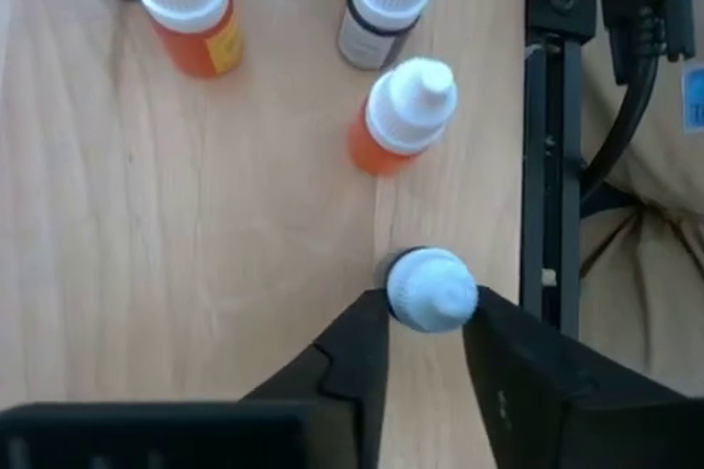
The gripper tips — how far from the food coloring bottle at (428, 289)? Around 2.1 centimeters
